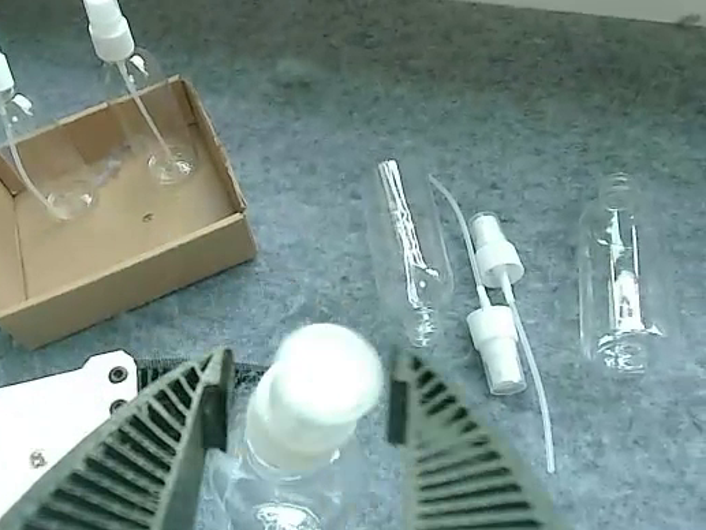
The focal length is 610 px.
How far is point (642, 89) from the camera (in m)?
0.408
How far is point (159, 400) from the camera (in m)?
0.108
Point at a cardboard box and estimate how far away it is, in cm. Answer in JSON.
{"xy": [124, 271], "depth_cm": 34.7}
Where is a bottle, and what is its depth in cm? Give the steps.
Position in the image: (134, 74)
Endpoints: (105, 93), (160, 69)
Span in the image = sqrt((160 - 105)**2 + (93 - 69)**2) = 60 px
True span ~ 3.7 cm
Distance = focal length * true span / span in the image = 610 * 3.7 / 60 = 37.6 cm
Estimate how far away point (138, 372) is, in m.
0.187
